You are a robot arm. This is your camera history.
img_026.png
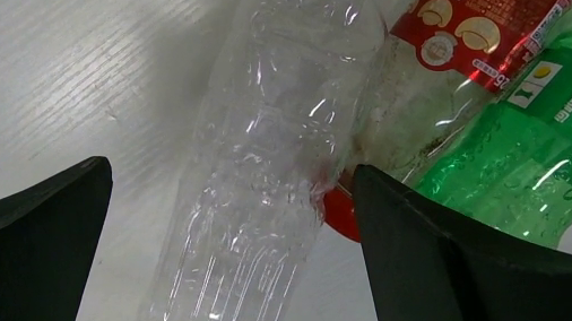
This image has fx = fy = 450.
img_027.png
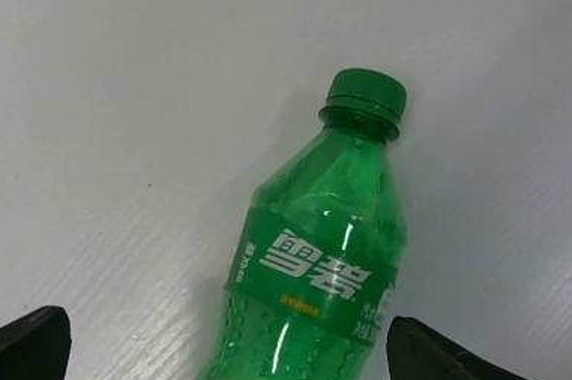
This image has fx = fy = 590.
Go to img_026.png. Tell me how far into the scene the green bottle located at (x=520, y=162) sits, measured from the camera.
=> Looks like 17.8 centimeters.
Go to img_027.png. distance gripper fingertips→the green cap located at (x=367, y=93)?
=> I estimate 11.4 centimeters.
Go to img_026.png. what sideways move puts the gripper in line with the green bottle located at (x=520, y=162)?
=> 11.6 centimeters to the right, approximately.
